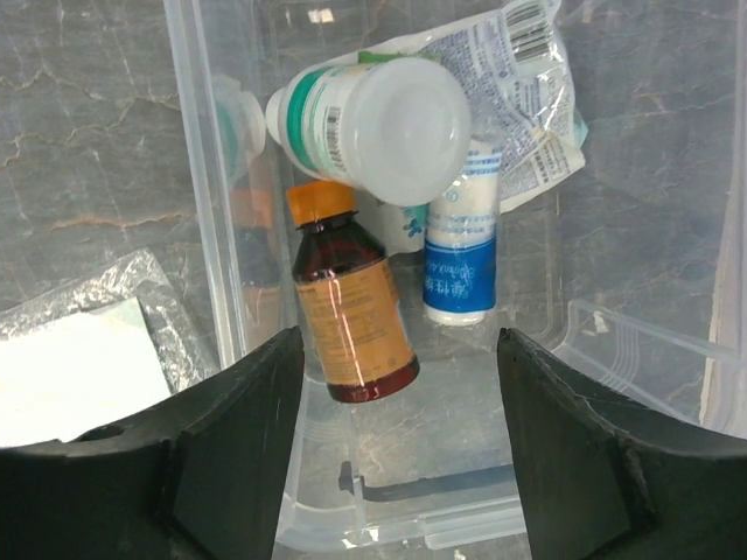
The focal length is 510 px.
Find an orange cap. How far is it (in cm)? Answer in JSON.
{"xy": [321, 202], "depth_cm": 21.0}
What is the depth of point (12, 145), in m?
0.227
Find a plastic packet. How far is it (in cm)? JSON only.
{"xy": [512, 71], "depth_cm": 23.3}
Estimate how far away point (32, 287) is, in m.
0.237
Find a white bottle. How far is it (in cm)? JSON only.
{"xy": [379, 126], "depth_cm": 16.1}
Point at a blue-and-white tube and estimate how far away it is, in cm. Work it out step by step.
Location: (462, 251)
Edges: (426, 230), (496, 233)
Apparent size = sqrt((496 - 426)**2 + (233 - 230)**2) = 70 px
Actual size ~ 3.1 cm
Depth = focal length * actual size / apparent size = 510 * 3.1 / 70 = 22.6 cm
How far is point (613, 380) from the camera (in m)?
0.293
